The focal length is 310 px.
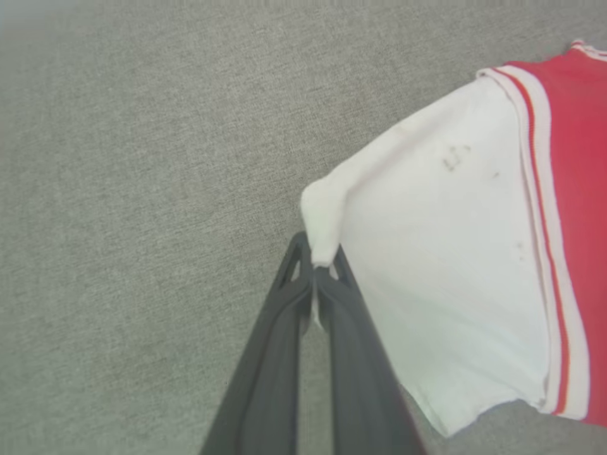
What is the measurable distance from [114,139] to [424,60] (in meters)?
0.184

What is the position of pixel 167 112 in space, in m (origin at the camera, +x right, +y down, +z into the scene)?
(-0.079, -0.067, 0.182)

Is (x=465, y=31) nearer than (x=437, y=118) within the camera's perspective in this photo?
No

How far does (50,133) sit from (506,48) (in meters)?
0.275

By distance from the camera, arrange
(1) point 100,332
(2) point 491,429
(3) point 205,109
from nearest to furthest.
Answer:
1. (2) point 491,429
2. (1) point 100,332
3. (3) point 205,109

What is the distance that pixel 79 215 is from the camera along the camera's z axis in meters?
0.173

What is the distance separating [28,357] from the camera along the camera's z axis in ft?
0.528

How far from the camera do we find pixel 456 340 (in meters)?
0.139

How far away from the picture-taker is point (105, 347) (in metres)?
0.157

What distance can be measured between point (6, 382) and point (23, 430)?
0.025 m

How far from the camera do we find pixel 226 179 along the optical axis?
168 mm

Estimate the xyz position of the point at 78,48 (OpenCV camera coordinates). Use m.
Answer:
(-0.149, -0.119, 0.205)

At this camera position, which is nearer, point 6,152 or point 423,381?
point 423,381

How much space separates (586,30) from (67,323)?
0.339 meters

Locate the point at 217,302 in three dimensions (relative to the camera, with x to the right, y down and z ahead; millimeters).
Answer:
(-42, 37, 156)

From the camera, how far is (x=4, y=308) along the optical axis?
0.549ft

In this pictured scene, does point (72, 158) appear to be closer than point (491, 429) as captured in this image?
No

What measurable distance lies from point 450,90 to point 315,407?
0.179 meters

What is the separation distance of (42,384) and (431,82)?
0.258 meters

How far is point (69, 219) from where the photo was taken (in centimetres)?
17.3

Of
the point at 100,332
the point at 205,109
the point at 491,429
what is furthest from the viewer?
the point at 205,109

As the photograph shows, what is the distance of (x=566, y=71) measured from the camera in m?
0.161

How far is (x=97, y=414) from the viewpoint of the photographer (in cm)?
15.3
